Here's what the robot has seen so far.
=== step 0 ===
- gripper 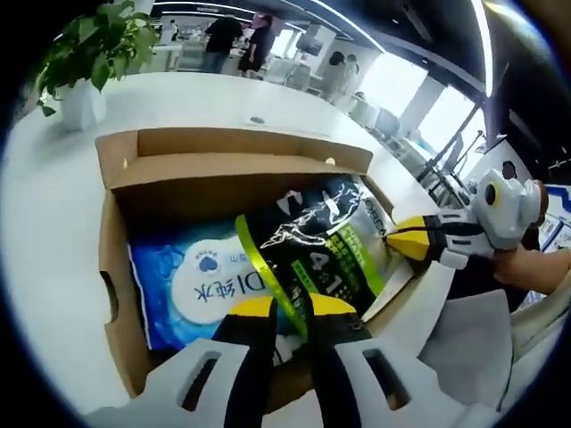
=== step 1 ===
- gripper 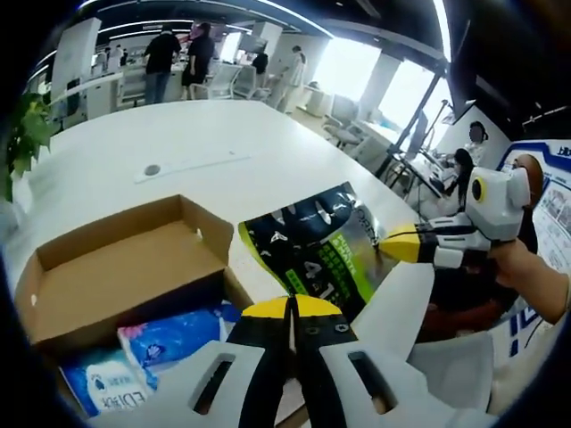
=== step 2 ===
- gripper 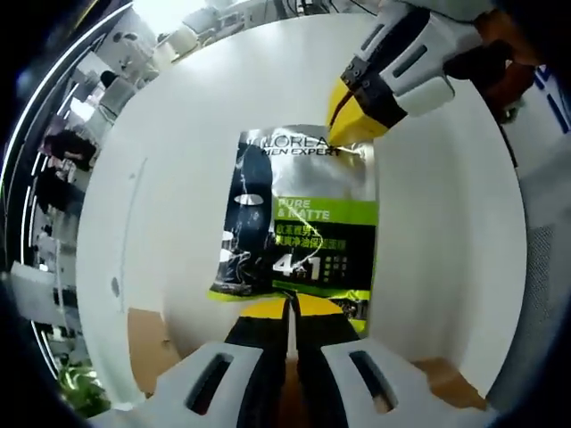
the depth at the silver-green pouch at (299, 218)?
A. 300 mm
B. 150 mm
B. 150 mm
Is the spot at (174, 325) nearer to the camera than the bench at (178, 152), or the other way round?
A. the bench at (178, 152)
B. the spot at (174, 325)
B. the spot at (174, 325)
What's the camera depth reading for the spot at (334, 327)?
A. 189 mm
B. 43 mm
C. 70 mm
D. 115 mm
C. 70 mm
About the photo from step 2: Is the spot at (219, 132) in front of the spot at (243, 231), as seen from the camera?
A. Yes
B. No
B. No
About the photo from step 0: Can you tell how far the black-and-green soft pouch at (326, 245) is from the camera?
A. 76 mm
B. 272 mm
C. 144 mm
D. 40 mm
C. 144 mm
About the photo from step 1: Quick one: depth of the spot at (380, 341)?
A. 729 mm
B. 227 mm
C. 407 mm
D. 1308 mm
B. 227 mm
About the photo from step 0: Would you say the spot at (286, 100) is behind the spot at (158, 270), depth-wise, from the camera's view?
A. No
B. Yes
B. Yes
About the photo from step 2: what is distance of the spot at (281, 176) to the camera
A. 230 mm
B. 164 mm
B. 164 mm
